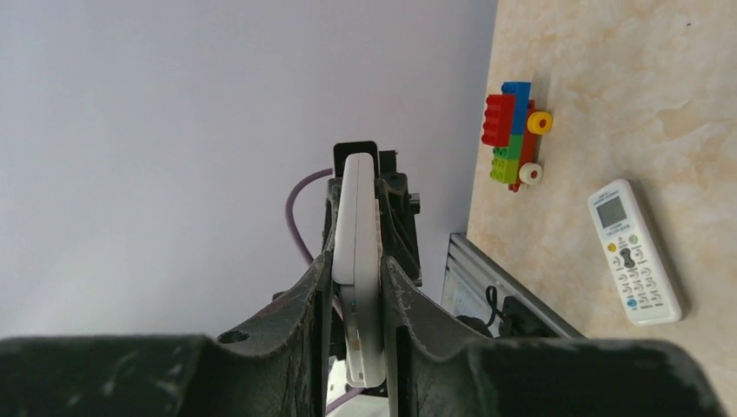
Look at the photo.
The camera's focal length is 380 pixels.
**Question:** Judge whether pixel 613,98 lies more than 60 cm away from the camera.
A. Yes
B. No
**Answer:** B

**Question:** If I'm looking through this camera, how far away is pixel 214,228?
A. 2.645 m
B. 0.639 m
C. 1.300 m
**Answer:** B

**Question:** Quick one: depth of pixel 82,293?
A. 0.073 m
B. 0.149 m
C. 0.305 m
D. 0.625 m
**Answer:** D

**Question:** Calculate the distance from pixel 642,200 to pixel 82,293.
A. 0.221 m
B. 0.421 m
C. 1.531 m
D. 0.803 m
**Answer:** D

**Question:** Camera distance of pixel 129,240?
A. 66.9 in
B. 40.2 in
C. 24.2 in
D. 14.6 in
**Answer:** C

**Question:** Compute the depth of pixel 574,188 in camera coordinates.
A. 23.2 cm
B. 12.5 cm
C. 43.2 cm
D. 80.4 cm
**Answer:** C

